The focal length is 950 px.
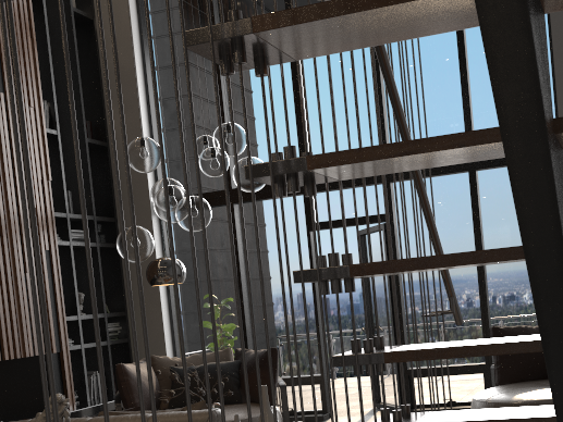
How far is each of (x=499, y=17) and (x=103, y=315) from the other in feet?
29.1

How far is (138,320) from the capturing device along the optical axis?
1039 cm

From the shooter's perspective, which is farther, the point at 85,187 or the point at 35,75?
the point at 85,187

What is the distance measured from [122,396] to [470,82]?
4569 millimetres

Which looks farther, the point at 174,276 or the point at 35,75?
the point at 35,75

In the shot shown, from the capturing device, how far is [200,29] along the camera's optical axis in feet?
5.95

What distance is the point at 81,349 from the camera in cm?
949

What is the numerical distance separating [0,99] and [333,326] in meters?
20.2

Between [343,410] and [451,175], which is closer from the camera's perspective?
[451,175]

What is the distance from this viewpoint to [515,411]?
2631 mm

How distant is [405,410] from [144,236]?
3.56m

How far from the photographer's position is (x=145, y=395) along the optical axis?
7.96 meters

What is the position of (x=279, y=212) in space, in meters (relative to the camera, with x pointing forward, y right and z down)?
(10.19, -0.02, 0.03)

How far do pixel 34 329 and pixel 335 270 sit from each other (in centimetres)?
682

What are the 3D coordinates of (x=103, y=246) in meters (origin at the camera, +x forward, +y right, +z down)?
(10.20, -1.88, 0.38)

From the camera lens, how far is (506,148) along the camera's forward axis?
5.49 ft

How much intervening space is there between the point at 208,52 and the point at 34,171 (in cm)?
734

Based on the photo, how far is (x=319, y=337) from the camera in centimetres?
984

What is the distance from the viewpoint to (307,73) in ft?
33.4

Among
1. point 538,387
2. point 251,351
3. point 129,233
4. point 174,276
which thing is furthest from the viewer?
point 251,351

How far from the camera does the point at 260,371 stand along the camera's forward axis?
810cm

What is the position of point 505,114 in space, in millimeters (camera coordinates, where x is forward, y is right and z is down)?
(1625, 374, -158)

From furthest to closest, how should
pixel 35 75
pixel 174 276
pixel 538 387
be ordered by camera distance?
pixel 35 75
pixel 538 387
pixel 174 276
